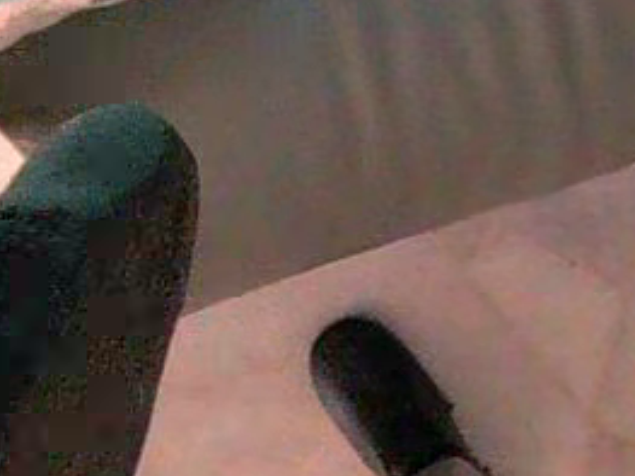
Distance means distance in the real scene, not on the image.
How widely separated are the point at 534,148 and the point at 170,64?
10.5 centimetres

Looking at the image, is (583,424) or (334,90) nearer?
(334,90)

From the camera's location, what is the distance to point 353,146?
268 mm

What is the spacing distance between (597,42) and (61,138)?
0.20m

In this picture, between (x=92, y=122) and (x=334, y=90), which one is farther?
(x=334, y=90)

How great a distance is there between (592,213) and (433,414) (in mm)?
180

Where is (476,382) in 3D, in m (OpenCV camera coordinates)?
(0.116, 0.103, 0.718)

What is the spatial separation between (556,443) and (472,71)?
51.7cm

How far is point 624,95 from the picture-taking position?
0.27 meters

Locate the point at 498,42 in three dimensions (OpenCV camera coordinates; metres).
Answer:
(0.049, -0.052, 0.257)

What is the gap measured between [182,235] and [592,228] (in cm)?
63.7

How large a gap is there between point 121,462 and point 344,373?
2.011 ft

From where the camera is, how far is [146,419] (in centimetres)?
9.2

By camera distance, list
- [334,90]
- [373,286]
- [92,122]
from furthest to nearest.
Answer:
1. [373,286]
2. [334,90]
3. [92,122]

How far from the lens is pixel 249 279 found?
0.30 meters

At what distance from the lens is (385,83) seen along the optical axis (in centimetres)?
25.9

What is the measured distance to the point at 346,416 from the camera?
0.70m

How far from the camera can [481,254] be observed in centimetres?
70.6

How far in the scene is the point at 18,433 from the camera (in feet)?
0.22

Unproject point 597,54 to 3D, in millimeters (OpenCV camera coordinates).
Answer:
(78, -50, 263)

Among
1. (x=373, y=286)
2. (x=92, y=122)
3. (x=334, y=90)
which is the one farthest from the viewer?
(x=373, y=286)

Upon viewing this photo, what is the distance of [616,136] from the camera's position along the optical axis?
28.4 centimetres

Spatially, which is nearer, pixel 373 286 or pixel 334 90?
pixel 334 90
